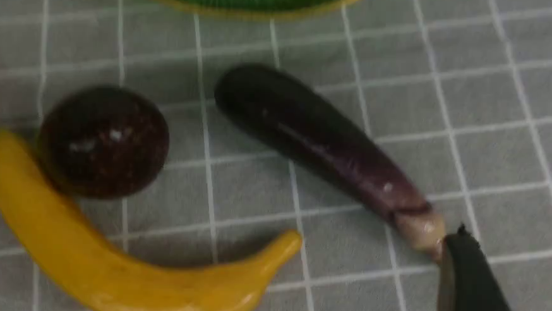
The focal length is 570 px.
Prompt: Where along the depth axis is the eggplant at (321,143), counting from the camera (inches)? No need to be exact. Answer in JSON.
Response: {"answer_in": 12}

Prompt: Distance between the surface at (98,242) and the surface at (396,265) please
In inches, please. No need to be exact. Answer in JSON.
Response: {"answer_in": 6}

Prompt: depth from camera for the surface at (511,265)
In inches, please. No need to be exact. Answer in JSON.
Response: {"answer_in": 12}

